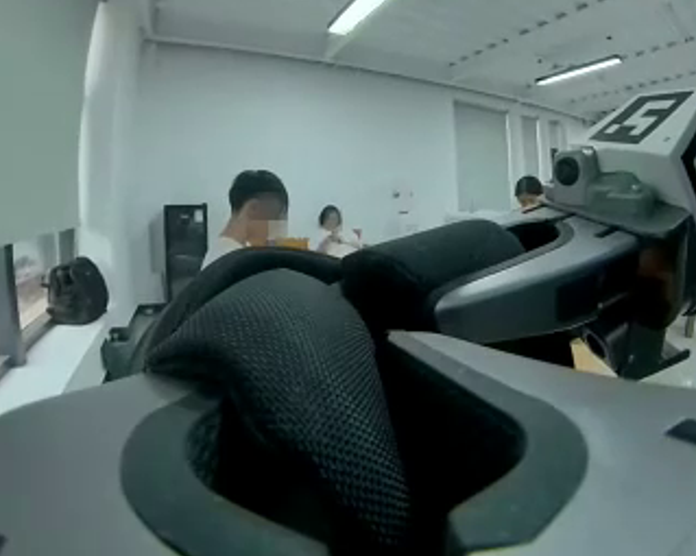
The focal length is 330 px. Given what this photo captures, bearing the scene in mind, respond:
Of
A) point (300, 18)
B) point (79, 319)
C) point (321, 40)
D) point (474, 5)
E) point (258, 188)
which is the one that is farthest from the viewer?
point (321, 40)

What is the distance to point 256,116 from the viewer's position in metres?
3.695

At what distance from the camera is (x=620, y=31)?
274.5 centimetres

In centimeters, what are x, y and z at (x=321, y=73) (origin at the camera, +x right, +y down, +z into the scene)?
(-37.2, -279.8, 393.8)

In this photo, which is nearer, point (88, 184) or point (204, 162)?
point (88, 184)

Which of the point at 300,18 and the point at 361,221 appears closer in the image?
the point at 300,18

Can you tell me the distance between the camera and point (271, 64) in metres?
3.617

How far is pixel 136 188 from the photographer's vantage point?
328.6 cm

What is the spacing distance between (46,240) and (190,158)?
194.9 cm

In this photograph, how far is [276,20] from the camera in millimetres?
3026

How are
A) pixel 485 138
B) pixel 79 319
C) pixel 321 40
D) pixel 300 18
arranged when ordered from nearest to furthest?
pixel 79 319 → pixel 300 18 → pixel 321 40 → pixel 485 138

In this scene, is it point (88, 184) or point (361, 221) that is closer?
point (88, 184)

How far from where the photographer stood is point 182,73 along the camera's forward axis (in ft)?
10.442

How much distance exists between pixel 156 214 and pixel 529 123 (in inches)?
273.86

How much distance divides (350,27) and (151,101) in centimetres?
247.8

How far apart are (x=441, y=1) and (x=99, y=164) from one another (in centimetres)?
372.2

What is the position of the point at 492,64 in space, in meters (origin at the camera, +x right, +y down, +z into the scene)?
(2.253, -3.102, 4.030)

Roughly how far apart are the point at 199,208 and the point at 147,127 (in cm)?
122.2

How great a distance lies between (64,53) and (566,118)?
8266 millimetres

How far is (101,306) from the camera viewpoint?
211.0 cm

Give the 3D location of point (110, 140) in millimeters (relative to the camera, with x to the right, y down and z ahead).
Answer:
(-1885, -954, 2093)

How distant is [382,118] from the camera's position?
4.479 meters

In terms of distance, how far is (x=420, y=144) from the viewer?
4848 millimetres
